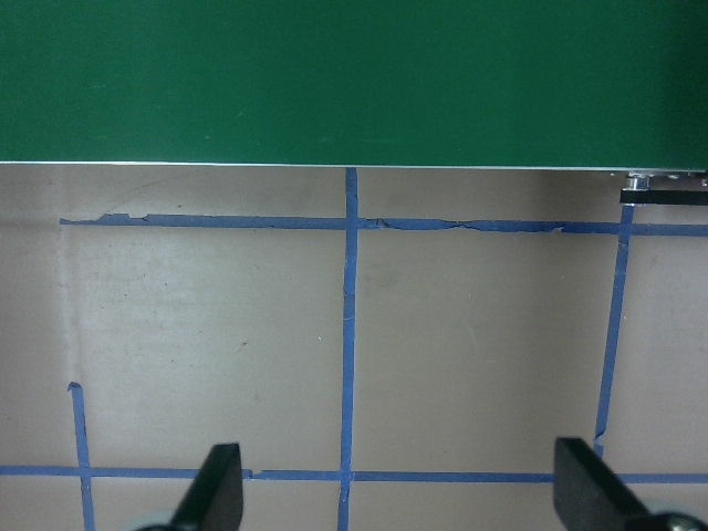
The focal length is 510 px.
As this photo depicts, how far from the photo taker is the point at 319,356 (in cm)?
46.6

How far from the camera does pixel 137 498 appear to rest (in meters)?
0.491

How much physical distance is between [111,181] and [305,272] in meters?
0.181

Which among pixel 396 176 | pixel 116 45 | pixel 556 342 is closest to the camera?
pixel 116 45

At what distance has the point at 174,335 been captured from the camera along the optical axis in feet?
1.511

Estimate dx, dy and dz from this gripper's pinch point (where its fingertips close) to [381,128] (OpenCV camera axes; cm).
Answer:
(0.5, -15.2, 19.6)

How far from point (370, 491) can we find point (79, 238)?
0.351 m

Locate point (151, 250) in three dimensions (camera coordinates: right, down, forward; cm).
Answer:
(-17.8, -1.3, 44.6)

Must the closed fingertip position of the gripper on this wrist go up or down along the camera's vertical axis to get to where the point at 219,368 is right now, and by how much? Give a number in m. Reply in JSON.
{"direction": "down", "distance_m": 0.036}

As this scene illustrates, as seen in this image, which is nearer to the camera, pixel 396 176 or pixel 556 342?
pixel 396 176

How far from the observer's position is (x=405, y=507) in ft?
1.623

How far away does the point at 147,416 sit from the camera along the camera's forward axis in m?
0.475

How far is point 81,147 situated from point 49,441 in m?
0.291

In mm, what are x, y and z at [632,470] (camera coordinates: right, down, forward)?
(264, 196, 490)

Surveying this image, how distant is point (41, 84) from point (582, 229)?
43.3 centimetres

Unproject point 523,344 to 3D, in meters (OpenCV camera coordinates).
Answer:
(0.151, 0.071, 0.465)

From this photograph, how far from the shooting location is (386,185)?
437mm

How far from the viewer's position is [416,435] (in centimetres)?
48.1

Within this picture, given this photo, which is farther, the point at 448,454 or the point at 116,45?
the point at 448,454

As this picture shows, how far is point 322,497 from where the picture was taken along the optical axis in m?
0.492

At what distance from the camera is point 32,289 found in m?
0.451

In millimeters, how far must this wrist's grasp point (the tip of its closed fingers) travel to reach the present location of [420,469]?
358

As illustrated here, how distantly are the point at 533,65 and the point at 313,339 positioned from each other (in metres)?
0.281

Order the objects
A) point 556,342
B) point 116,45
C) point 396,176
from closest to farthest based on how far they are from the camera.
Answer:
point 116,45
point 396,176
point 556,342

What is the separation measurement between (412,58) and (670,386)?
379mm

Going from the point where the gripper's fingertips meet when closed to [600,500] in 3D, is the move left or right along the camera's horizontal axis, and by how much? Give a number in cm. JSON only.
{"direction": "right", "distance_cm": 4.4}

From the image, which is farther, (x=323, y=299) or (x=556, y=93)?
(x=323, y=299)
